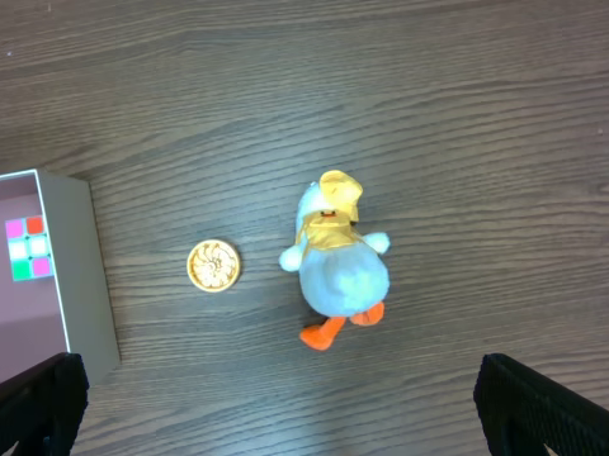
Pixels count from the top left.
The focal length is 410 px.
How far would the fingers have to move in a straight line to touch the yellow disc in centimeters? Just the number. 30.6
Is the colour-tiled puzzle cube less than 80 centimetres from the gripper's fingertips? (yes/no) Yes.
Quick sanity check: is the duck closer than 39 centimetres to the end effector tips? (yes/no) Yes.
